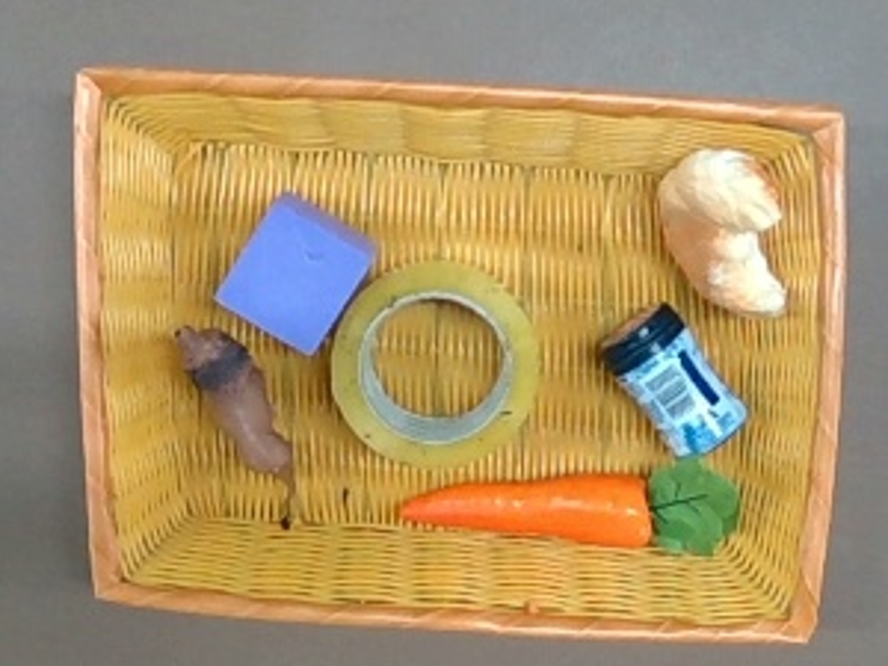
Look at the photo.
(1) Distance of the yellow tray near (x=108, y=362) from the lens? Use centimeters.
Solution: ~60.0 cm.
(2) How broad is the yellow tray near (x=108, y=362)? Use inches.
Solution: ~15.7 in.
